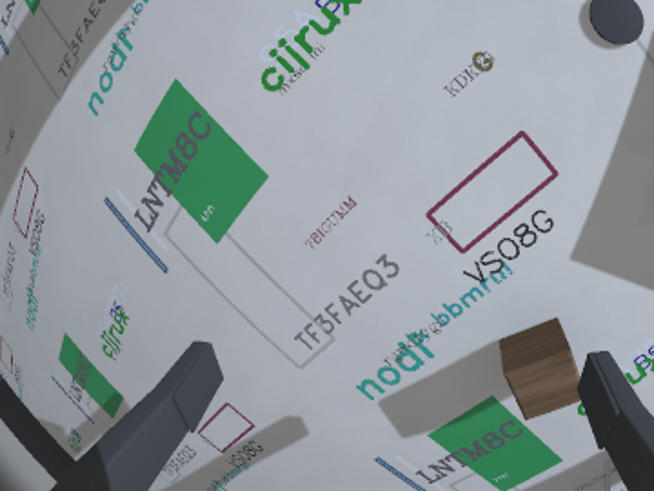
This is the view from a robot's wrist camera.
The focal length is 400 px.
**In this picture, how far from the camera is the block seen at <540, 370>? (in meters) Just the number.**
0.122

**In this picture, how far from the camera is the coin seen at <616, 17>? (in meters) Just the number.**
0.097

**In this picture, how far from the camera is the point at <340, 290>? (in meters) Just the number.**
0.166

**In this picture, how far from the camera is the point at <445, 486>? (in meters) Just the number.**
0.188

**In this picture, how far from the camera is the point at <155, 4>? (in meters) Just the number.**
0.153

